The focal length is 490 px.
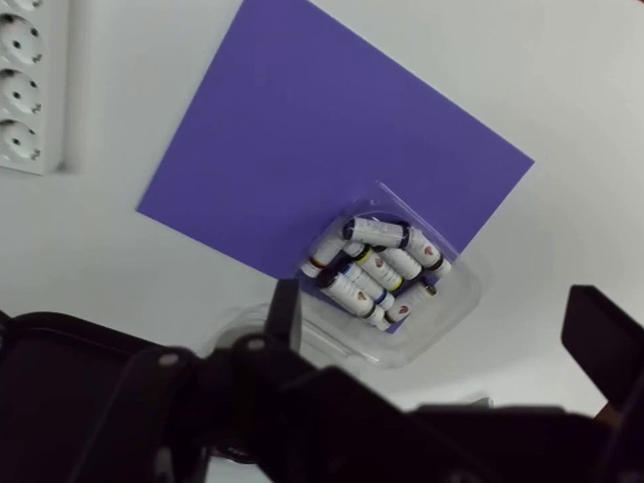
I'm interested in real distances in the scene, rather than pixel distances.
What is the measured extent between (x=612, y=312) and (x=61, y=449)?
1.761 feet

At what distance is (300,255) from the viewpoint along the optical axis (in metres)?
0.542

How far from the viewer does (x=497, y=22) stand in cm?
44.0

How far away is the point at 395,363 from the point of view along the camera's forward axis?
0.622 metres

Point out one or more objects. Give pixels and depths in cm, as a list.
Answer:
- mat (328, 121): 47.4 cm
- container (448, 315): 59.1 cm

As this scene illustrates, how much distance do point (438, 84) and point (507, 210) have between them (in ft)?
0.533

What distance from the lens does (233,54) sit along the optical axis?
1.447 feet

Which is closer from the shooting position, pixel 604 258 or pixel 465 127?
pixel 465 127

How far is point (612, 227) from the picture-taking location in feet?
1.806

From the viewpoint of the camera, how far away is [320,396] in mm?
90

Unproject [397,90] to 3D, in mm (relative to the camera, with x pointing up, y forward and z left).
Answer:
(143, 463, -72)

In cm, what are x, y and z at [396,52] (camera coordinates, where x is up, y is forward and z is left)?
(17.3, 44.8, -6.8)

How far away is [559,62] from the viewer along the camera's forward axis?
0.460 meters

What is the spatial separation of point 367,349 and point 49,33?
0.455 m

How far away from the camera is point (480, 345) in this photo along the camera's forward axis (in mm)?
621

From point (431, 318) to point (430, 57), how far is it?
0.300 meters

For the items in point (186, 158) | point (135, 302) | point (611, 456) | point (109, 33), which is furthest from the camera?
point (135, 302)

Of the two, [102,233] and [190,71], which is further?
[102,233]
